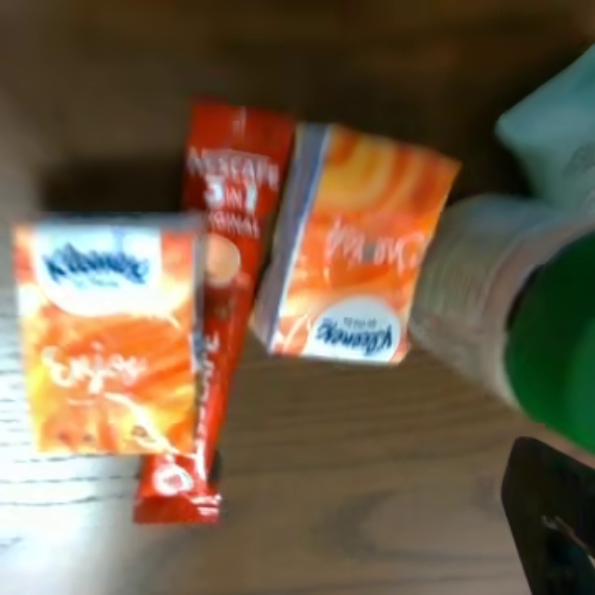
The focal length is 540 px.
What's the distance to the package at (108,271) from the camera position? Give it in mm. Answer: roughly 140 millimeters
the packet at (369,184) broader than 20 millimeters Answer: yes
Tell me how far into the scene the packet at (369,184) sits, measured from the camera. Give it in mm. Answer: roughly 165 millimeters
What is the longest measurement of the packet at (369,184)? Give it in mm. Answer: roughly 71 millimeters
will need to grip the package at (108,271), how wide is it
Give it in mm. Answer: roughly 48 millimeters
